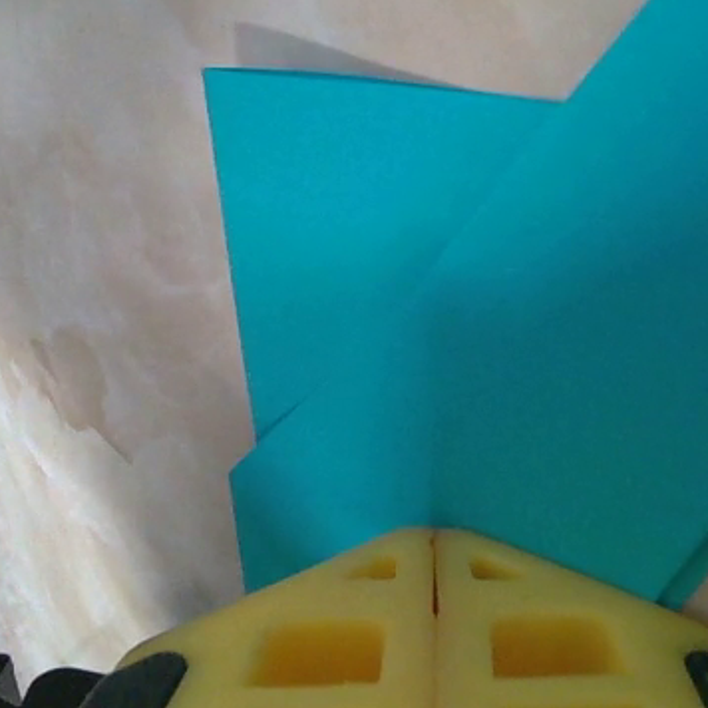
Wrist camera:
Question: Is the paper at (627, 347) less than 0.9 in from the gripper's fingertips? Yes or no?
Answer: No.

